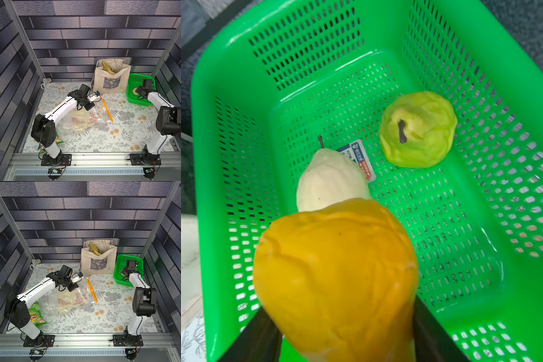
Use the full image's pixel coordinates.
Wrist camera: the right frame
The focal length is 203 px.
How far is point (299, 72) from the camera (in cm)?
27.6
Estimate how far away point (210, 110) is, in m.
0.214
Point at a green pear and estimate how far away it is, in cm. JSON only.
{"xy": [416, 131], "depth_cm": 15.5}
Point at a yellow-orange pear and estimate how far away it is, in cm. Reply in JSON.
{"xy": [335, 266], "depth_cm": 6.6}
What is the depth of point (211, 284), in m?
0.151
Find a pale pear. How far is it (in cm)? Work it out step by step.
Location: (329, 181)
Edges: (298, 183), (362, 170)
Size in the image = √((362 - 298)² + (183 - 170)²) = 65 px
Physical size ≈ 6.0 cm
Depth = focal length · physical size / size in the image = 203 · 6.0 / 65 = 18.7 cm
